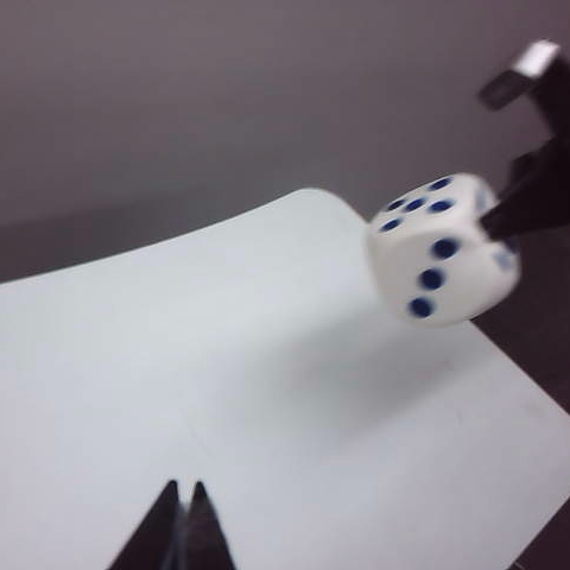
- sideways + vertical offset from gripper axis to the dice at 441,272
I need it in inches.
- right: 5.8 in and down: 3.7 in
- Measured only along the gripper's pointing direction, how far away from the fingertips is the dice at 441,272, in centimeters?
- 26.7 cm
